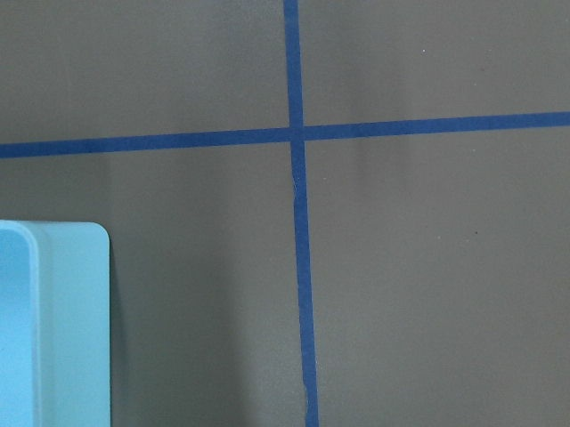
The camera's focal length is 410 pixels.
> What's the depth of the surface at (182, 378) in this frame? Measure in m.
about 0.307 meters
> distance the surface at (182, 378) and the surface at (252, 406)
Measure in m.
about 0.057 meters
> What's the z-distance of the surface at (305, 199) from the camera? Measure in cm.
about 30.2 centimeters
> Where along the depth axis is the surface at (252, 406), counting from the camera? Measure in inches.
about 12.2 inches
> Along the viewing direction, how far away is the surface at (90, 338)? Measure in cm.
about 26.3 centimeters
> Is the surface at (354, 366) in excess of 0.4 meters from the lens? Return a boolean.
false
